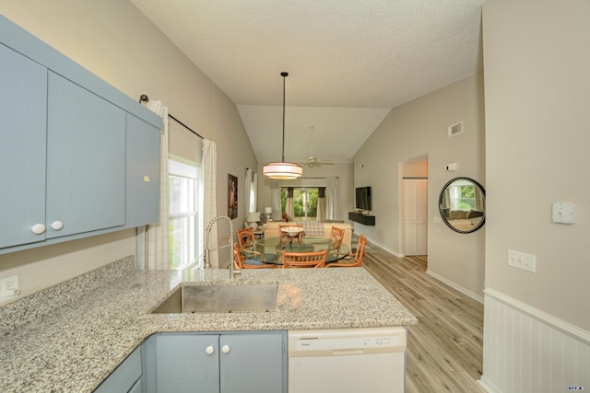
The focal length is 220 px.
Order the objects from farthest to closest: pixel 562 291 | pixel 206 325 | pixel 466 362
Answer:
pixel 466 362
pixel 562 291
pixel 206 325

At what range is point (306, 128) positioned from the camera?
6.26 m

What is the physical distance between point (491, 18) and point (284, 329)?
2741 mm

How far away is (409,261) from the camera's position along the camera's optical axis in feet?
15.8

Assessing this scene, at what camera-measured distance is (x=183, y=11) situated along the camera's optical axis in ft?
6.49

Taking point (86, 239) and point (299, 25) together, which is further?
point (299, 25)

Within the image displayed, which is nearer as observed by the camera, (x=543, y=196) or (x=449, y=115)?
(x=543, y=196)

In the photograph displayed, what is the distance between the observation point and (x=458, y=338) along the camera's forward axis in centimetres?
232

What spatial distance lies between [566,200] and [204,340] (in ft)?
7.05

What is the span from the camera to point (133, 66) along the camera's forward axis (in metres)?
1.75

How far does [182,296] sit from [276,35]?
261 cm

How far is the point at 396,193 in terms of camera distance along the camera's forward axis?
5152mm

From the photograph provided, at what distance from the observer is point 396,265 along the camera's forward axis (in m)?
4.61

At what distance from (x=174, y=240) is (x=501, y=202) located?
3134mm

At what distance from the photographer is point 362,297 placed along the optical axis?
4.40ft

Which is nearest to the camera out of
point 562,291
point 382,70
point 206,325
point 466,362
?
point 206,325

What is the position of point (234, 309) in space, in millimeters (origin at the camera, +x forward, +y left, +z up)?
(1576, 434, -815)

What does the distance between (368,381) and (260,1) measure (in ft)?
9.27

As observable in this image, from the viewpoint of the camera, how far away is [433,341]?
89.1 inches

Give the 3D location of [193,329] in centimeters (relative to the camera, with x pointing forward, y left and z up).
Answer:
(106, 49, -65)

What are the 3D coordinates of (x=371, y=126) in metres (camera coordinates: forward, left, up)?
(6.20, -2.15, 1.98)

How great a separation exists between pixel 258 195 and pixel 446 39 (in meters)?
7.19

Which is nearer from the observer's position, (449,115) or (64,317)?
(64,317)
